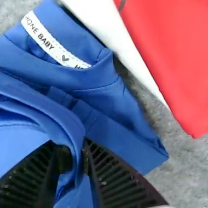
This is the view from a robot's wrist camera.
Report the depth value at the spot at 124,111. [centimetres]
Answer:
19 cm
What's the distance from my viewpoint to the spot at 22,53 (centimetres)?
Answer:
17 cm
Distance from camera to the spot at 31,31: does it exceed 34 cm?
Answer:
no
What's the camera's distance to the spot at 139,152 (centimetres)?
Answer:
18 cm
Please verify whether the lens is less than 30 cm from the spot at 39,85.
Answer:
yes
